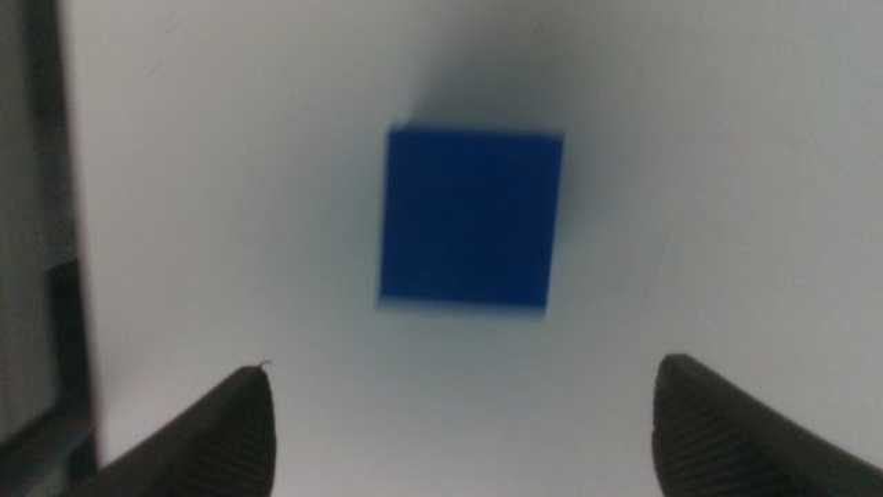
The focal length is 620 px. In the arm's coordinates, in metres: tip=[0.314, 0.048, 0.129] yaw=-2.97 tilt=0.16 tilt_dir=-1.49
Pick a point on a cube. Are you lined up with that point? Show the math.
Cube: pixel (471, 220)
Going straight down, the gripper lands at: (453, 316)
Error right in the picture ~ 0.006 m
Error up in the picture ~ 0.027 m
Picture right, in the arm's axes = (cos(yaw), sin(yaw)) = (cos(-2.97), sin(-2.97)) = (-0.985, -0.171)
Picture up, in the arm's axes = (-sin(yaw), cos(yaw)) = (0.171, -0.985)
Move = error right * picture right + error up * picture up = 0.006 * (-0.985, -0.171) + 0.027 * (0.171, -0.985) = (-0.001, -0.028) m
New position = tip + move = (0.314, 0.048) + (-0.001, -0.028) = (0.313, 0.020) m
Distance to move = sqrt((-0.001)**2 + (-0.028)**2) = 0.028 m
Lined up (within 0.02 m)? 0.028 >= 0.02, so no
